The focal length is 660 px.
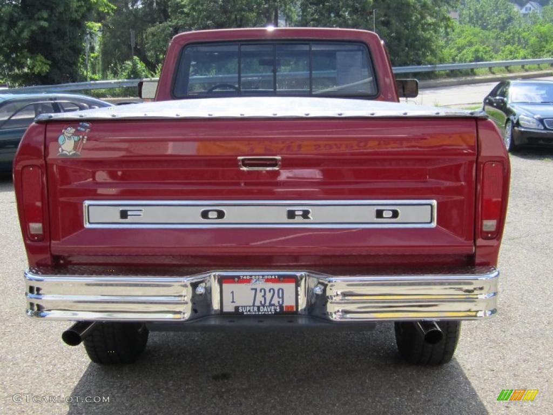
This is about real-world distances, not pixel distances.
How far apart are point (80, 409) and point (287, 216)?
1.52 meters

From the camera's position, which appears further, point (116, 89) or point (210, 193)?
point (116, 89)

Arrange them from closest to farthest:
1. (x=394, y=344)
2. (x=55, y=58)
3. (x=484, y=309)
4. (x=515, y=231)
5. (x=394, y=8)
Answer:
(x=484, y=309) → (x=394, y=344) → (x=515, y=231) → (x=55, y=58) → (x=394, y=8)

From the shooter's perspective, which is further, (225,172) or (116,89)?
(116,89)

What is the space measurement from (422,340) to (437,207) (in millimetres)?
1073

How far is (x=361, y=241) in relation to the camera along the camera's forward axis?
3.06 meters

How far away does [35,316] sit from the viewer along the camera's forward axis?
304cm

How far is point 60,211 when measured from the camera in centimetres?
313

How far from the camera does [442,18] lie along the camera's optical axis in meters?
35.0

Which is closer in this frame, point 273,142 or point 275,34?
point 273,142

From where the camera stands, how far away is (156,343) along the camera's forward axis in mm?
4402

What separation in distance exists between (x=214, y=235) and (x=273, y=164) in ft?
1.41

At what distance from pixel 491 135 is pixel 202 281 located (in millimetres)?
1480

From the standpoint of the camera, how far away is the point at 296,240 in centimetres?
307

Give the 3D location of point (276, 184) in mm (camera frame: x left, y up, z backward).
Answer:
(-1, 106, -3066)

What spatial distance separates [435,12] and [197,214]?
3371 centimetres

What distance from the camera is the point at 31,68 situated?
2395 centimetres

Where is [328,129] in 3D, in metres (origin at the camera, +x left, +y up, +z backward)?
(-0.24, 0.36, -3.06)

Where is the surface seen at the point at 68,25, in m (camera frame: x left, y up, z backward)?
(7.52, 6.60, -24.09)

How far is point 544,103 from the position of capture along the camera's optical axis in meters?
13.5

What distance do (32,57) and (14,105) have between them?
45.8 ft

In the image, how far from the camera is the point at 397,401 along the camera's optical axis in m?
3.51

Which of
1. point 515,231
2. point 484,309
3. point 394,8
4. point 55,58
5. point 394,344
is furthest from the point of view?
point 394,8
